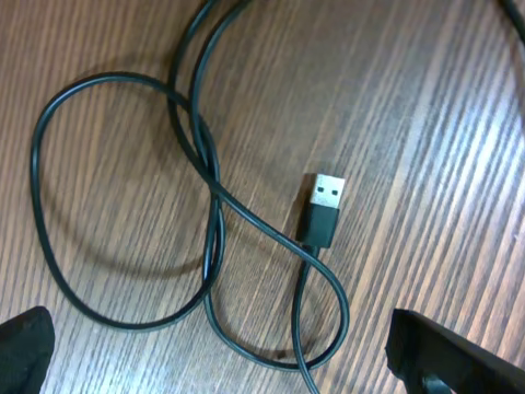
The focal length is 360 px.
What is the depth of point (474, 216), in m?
0.154
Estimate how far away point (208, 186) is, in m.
0.135
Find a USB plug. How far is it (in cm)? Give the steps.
Pixel: (321, 211)
Endpoints: (312, 245), (330, 177)
Size in the image = √((330 − 312)² + (245 − 177)²) = 70 px
Physical size ≈ 2.9 cm
Distance = focal length × physical size ÷ size in the image = 360 × 2.9 ÷ 70 = 14.9 cm
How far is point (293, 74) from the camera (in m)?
0.145
